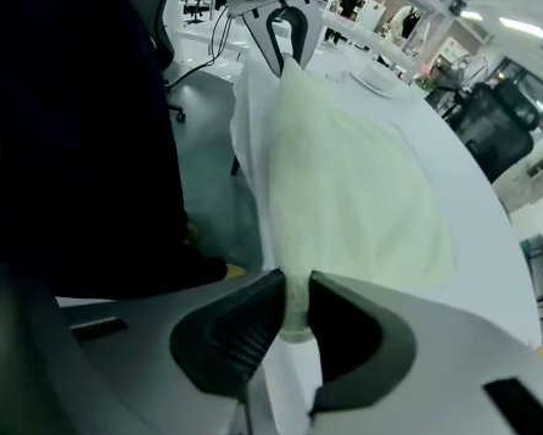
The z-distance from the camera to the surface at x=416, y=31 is 0.697 meters.
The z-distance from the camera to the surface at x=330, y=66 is 0.354 meters.
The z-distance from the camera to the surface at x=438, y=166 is 0.278 meters.
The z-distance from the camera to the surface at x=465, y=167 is 0.315 meters.
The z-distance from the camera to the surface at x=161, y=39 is 0.617 meters.
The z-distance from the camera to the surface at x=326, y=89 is 0.287 meters.
